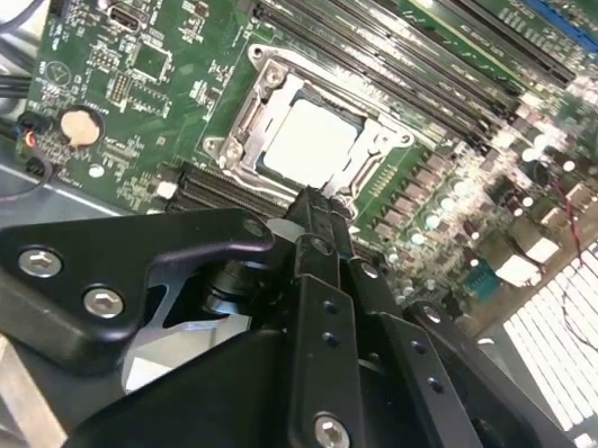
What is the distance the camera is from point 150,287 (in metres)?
0.084

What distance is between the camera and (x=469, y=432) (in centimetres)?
7.3

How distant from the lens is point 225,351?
0.251ft

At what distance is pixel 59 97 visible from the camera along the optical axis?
232 mm

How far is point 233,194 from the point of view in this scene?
0.872 feet

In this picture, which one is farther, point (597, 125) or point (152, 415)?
point (597, 125)

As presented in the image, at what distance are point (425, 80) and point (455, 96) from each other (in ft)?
0.064

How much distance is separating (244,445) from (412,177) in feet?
0.742

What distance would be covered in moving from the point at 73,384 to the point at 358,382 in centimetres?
4.5

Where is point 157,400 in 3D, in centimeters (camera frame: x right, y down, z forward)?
(-2.0, 2.5, 6.2)

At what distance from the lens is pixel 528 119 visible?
253 millimetres

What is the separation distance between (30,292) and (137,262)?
0.019 metres

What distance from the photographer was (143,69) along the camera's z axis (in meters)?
0.227

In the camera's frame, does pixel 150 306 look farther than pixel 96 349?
Yes

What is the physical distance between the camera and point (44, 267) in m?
0.069

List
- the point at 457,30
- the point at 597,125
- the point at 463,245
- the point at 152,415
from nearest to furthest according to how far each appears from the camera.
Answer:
the point at 152,415
the point at 457,30
the point at 597,125
the point at 463,245

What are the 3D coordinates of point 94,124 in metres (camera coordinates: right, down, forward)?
(-0.109, -0.053, 0.235)

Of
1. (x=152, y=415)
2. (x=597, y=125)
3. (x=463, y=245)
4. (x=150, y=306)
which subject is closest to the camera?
(x=152, y=415)

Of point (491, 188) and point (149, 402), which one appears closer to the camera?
point (149, 402)

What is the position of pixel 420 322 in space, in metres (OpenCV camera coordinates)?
(0.030, 0.025, 0.111)

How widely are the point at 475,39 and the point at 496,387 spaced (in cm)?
18.7

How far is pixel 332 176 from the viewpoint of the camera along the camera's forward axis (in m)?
0.258

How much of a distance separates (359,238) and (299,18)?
136 millimetres
